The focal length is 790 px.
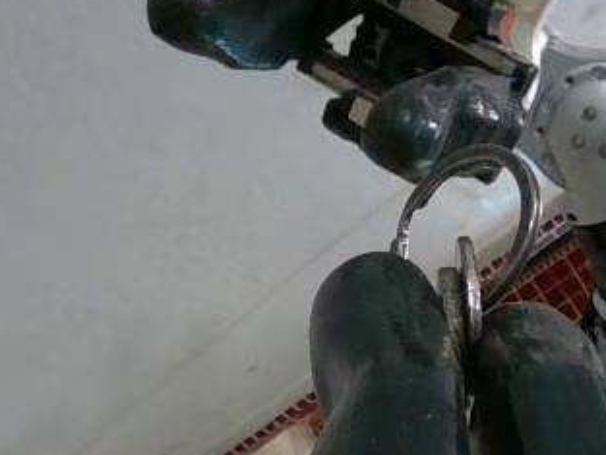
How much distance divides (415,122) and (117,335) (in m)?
0.644

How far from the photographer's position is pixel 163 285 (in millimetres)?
735

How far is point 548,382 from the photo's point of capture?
7.3 centimetres

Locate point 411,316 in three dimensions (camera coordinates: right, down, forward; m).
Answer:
(0.012, 0.010, 0.084)

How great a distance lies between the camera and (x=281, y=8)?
0.225m

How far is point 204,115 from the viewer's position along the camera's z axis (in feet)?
1.794

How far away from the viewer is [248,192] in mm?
674

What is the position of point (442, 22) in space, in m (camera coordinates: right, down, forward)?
(0.042, -0.061, 0.236)

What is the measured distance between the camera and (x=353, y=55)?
0.841 feet

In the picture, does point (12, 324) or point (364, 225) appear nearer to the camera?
point (12, 324)

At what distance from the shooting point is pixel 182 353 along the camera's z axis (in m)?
0.897

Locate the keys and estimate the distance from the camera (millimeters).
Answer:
[465,250], 117 millimeters

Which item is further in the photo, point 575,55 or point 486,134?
point 575,55

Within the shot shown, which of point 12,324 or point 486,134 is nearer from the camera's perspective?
point 486,134

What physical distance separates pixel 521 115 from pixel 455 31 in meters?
0.032

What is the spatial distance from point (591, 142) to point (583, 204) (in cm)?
2.9

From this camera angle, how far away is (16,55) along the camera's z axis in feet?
1.394

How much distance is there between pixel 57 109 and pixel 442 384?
17.09 inches
